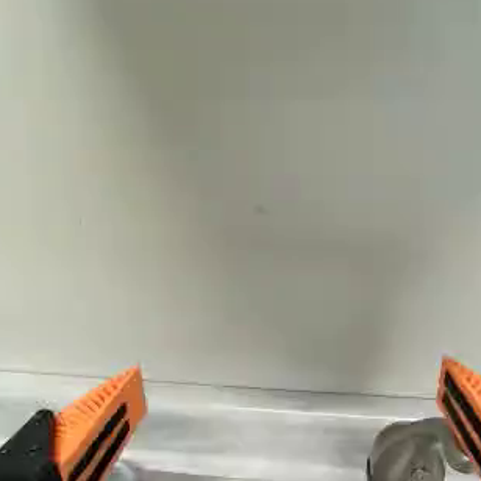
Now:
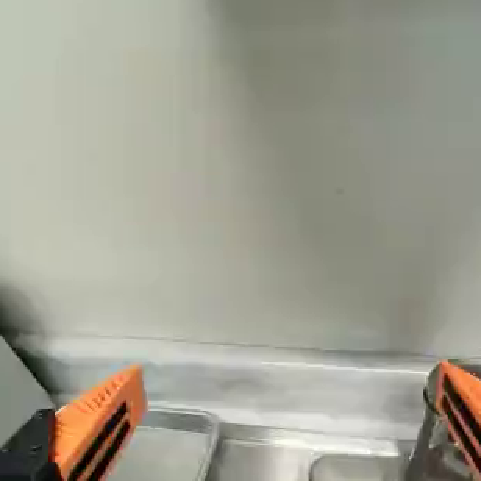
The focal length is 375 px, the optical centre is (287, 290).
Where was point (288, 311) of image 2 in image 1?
[211, 346]
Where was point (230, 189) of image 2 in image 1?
[117, 202]
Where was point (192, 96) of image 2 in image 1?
[43, 75]
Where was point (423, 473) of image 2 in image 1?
out of view
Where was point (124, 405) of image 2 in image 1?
on the gripper
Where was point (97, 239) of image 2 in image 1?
out of view
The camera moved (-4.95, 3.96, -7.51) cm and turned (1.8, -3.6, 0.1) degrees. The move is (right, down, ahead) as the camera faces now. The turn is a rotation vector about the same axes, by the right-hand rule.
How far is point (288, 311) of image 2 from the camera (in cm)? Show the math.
Same point in image 1: (211, 346)
Lens distortion: small
With the camera's turn undone = (211, 346) rotated by (-1.8, 3.6, -0.1) degrees = (235, 358)
Parallax in x = 235 − 288 = -53 px
Pixels from centre = 235 − 287 = -52 px
Depth = (focal length × move right − pixels from centre × move ahead) / parallax = (375 × (-4.95) − (-52) × (-7.51)) / (-53) = (-1856.25 − 390.52) / (-53) = -2246.77 / (-53) = 42.4 cm
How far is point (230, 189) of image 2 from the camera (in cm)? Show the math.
Same point in image 1: (117, 202)
Lens distortion: small
With the camera's turn undone = (117, 202) rotated by (-1.8, 3.6, -0.1) degrees = (146, 217)
Parallax in x = 146 − 230 = -84 px
Pixels from centre = 146 − 287 = -141 px
Depth = (focal length × move right − pixels from centre × move ahead) / parallax = (375 × (-4.95) − (-141) × (-7.51)) / (-84) = (-1856.25 − 1058.91) / (-84) = -2915.16 / (-84) = 34.7 cm
